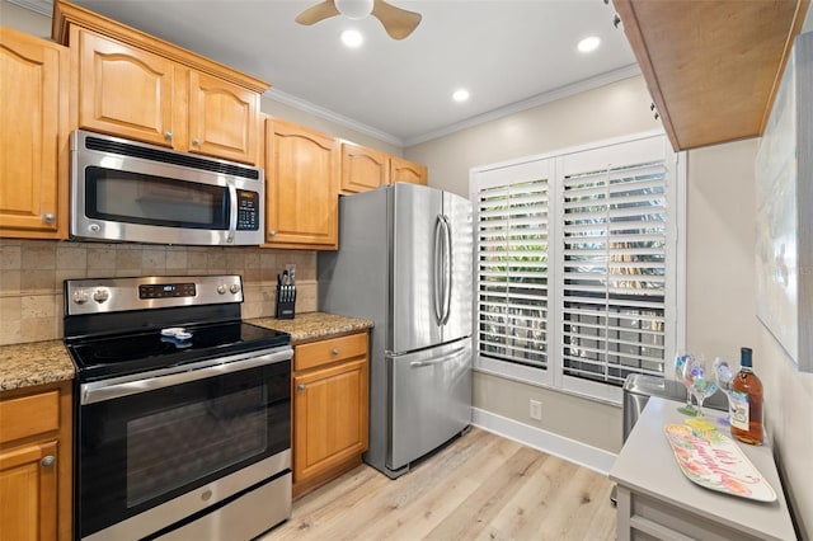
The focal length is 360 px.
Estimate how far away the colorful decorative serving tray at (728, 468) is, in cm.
109.7
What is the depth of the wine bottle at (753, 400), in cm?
125.7
